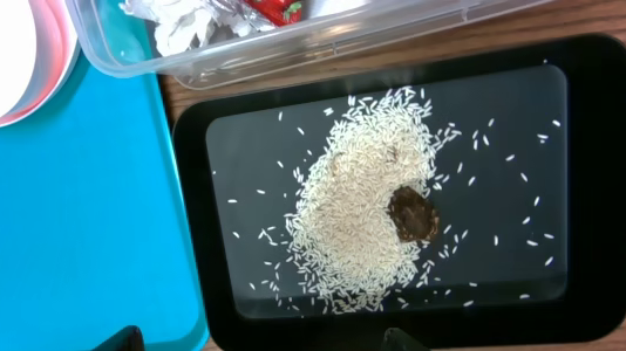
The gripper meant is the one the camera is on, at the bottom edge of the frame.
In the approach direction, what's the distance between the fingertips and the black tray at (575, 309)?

Approx. 13.9 cm

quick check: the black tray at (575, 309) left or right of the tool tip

Right

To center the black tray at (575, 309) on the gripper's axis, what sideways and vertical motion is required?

Right by 21.8 cm and down by 10.1 cm

